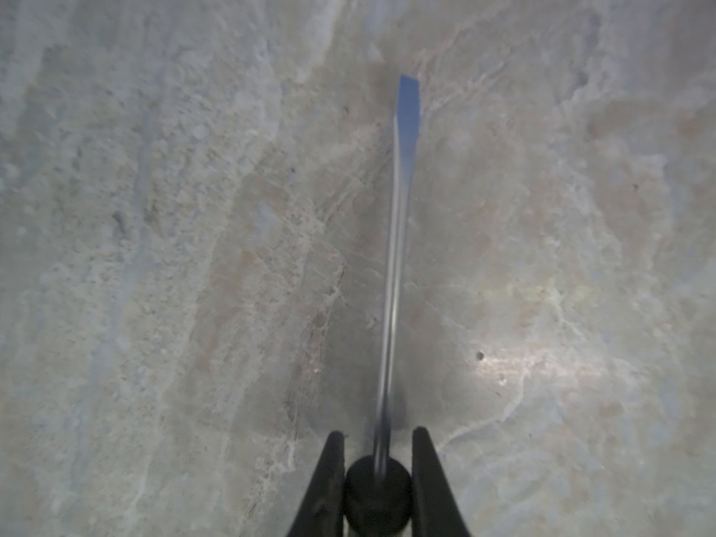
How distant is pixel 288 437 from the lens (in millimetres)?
110

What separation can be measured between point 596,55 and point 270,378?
12.8 centimetres

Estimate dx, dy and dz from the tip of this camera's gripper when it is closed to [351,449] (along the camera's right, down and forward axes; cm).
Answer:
(-0.8, 1.0, 1.4)

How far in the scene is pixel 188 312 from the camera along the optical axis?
10.4 centimetres

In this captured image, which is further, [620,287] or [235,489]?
[235,489]

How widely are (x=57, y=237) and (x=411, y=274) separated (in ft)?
0.375

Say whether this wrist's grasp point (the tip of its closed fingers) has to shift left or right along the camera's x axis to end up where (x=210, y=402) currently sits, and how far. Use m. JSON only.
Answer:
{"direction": "left", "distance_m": 0.059}

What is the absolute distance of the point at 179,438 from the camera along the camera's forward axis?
11.6 cm

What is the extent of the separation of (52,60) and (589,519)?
22.0cm

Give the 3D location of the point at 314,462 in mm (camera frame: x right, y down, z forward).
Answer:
(-16, 67, 111)

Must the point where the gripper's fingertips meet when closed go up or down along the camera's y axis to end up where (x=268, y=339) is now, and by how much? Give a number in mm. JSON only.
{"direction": "up", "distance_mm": 29}

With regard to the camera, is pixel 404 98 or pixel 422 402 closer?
pixel 404 98

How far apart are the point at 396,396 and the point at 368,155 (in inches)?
2.88

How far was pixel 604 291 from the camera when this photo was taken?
0.084 meters

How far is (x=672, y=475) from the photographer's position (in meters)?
0.094

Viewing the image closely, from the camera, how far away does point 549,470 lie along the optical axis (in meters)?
0.100

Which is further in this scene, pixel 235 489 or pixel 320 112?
pixel 235 489

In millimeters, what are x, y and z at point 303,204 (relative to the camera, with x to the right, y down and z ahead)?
(-16, -18, 91)

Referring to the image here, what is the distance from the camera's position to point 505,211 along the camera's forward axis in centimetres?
8.3

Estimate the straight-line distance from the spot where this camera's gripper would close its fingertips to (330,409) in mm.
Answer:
20

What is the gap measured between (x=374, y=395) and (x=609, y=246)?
0.274 ft

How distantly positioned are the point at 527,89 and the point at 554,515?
13.3 cm

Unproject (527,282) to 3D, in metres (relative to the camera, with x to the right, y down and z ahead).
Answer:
(0.051, 0.004, 0.087)

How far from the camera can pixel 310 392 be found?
0.345ft

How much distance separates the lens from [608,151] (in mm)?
76
